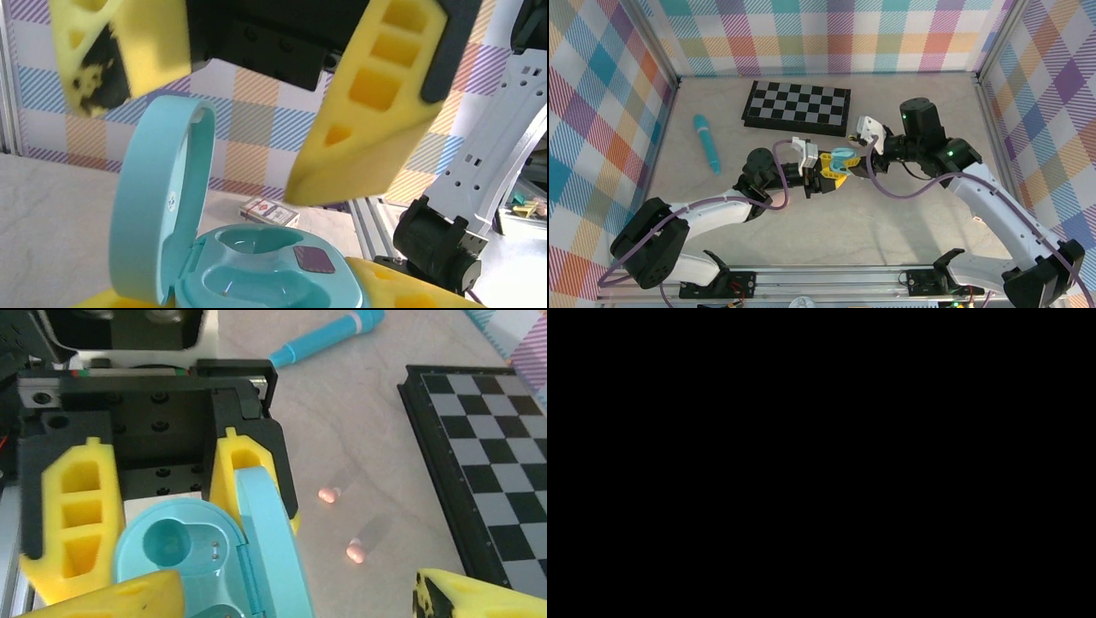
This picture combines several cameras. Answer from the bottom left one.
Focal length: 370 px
<question>Does the case at (190,580) lie closer than 5 centimeters to the tips of the claw? (Y/N)</question>
<answer>Y.</answer>
